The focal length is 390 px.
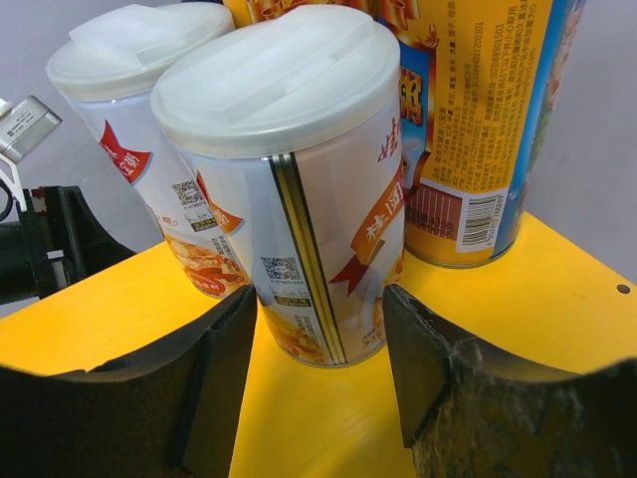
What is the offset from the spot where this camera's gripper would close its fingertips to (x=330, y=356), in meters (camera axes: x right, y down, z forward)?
(0.004, 0.027, 0.009)

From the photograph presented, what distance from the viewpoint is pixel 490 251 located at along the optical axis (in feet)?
0.605

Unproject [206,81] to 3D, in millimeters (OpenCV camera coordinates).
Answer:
(-30, -41, 99)

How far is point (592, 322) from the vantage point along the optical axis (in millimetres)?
164

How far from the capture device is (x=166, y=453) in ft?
0.222

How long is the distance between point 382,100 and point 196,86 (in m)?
0.047

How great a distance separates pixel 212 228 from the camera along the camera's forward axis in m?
0.164

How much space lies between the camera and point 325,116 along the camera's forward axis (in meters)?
0.084

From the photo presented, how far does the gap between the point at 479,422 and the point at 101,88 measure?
0.441 feet

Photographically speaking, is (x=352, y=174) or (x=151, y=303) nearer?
(x=352, y=174)

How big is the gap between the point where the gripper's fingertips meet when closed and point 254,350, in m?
0.053

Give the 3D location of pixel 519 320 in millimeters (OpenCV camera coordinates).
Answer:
(87, 34, 170)

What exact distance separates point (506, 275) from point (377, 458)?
0.338ft

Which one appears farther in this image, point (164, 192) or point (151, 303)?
point (151, 303)

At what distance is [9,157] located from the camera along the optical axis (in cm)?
25.1

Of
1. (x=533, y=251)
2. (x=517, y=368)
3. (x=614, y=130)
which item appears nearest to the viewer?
(x=517, y=368)

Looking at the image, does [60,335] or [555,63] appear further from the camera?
[60,335]

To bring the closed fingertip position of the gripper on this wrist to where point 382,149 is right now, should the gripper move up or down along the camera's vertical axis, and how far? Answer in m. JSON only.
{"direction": "up", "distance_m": 0.043}

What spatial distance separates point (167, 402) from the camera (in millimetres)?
66

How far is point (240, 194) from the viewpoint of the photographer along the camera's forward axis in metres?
0.096

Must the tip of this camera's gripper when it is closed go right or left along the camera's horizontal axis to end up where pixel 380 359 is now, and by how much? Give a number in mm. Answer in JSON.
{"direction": "right", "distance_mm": 26}

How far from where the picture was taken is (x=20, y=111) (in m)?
0.253

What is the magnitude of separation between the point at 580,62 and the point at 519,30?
1.343 feet

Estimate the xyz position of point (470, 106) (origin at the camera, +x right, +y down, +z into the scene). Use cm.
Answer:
(5.0, -4.6, 13.1)

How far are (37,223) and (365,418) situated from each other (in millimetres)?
246

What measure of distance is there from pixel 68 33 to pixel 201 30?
45.4 cm

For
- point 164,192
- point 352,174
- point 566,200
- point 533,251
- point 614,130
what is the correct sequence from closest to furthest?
point 352,174 → point 164,192 → point 533,251 → point 614,130 → point 566,200
